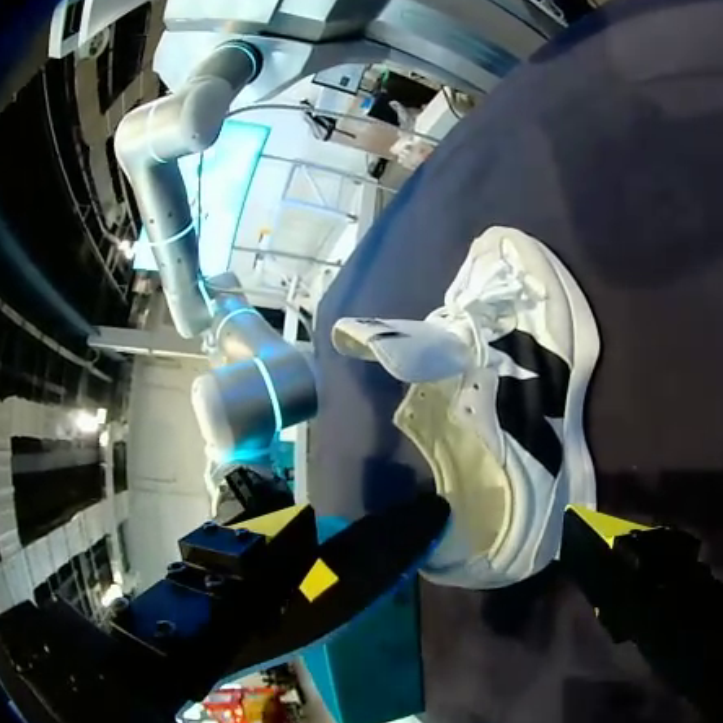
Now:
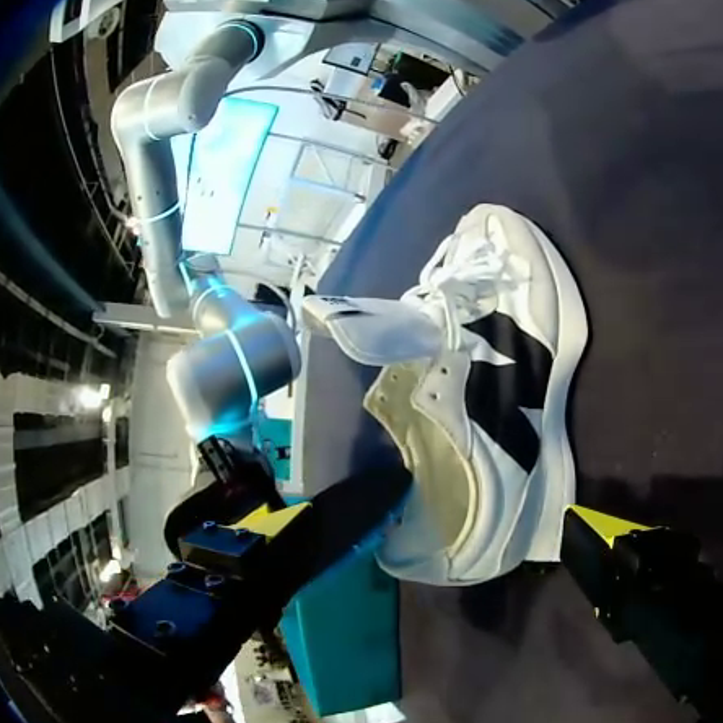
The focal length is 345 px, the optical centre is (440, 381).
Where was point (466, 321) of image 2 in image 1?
[491, 339]
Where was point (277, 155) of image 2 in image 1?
[269, 176]
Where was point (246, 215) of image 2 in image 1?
[240, 237]
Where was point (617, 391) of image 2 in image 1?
[630, 398]
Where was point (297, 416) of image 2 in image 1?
[299, 437]
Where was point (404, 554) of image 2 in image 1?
[445, 561]
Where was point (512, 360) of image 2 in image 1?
[534, 374]
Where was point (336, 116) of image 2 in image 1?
[326, 136]
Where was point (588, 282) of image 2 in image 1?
[597, 298]
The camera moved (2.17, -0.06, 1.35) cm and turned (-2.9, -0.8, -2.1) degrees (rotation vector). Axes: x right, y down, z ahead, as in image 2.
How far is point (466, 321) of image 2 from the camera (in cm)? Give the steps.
Match in image 1: (491, 339)
Lens distortion: small
With the camera's turn undone = (491, 339) rotated by (2.9, 0.8, 2.1) degrees = (498, 323)
Shift in x = 498 - 466 = 32 px
Pixels from centre = 498 - 440 = 58 px
Depth = (focal length * move right - pixels from centre * move ahead) / shift = (345 * 2.17 - 58 * 1.35) / 32 = (748.65 - 78.3) / 32 = 670.35 / 32 = 20.9 cm
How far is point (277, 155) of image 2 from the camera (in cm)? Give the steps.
Match in image 1: (269, 176)
Lens distortion: too large to triangulate
Estimated depth ~ 261.3 cm
